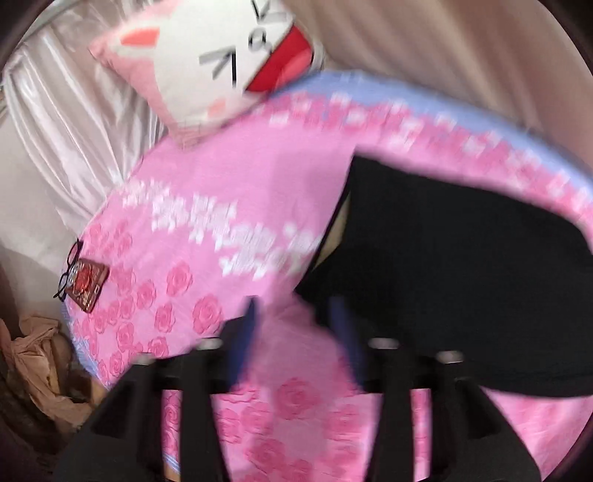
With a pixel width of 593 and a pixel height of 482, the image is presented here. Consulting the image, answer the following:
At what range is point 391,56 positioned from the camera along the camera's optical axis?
11.79 inches

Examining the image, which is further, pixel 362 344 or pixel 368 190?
pixel 368 190

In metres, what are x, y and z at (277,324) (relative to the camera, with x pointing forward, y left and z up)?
(0.176, 0.014, -0.067)

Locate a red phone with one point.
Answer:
(89, 283)

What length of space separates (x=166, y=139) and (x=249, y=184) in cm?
32.5

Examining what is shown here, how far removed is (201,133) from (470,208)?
43.6cm

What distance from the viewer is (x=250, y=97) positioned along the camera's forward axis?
1.167 feet

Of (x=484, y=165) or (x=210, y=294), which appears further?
(x=484, y=165)

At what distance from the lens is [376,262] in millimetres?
177

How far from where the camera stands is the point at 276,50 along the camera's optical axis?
309mm

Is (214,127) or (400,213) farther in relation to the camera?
(214,127)

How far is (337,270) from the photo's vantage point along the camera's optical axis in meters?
0.181

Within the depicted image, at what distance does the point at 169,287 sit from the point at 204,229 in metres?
0.076

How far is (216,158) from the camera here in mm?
325

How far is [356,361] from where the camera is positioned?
0.074 meters

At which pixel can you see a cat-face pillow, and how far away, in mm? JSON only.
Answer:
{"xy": [192, 70], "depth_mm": 275}

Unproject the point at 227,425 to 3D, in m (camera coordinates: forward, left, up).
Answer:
(0.133, 0.054, -0.147)

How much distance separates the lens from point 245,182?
0.277 m

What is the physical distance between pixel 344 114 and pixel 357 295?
31.1 cm
